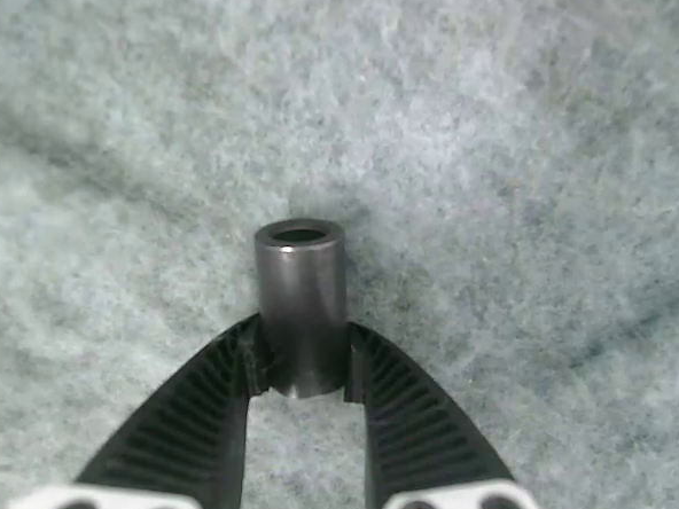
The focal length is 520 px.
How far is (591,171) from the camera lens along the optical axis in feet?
0.385

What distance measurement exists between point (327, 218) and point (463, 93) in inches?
1.58

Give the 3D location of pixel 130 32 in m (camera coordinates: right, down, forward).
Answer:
(-0.042, -0.044, 0.103)

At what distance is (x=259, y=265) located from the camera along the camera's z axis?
10.5 cm

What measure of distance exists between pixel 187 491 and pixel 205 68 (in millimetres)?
79

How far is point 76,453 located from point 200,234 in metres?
0.062

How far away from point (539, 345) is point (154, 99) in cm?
10.5

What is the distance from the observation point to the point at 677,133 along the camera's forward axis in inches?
4.58

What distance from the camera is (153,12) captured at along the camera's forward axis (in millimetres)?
103

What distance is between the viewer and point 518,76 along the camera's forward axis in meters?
0.111

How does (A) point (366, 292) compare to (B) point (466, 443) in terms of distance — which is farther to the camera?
(A) point (366, 292)

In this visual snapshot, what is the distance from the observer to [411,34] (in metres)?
0.107

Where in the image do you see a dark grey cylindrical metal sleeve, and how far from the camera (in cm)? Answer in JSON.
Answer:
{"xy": [299, 287], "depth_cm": 10.2}

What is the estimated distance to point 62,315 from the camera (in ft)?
0.380

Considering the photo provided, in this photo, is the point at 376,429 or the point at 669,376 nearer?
the point at 376,429

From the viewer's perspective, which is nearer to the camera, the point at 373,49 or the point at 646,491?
the point at 373,49

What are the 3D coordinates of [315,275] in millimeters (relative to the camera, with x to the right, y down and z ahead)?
(-5, 4, 102)

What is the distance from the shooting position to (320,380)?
11.1 centimetres
